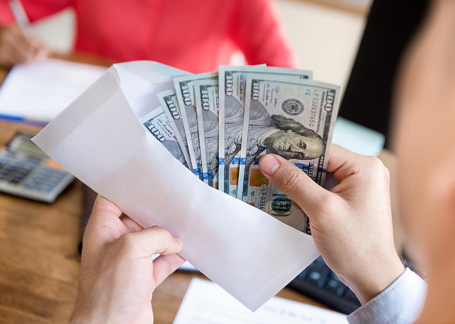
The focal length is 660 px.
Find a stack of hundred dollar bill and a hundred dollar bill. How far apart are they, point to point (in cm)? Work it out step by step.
Stack of hundred dollar bill: pixel (248, 130), depth ≈ 47.7 cm
Hundred dollar bill: pixel (287, 136), depth ≈ 47.7 cm
Gap across the image ≈ 2.9 cm
Depth gap = 47.7 - 47.7 = 0.0 cm
Straight-line distance = √(gap across the image² + depth gap²) = √(2.9² + 0.0²) = 2.9 cm
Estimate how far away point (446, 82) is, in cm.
31.0
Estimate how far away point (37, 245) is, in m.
0.565
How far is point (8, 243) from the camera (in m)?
0.562
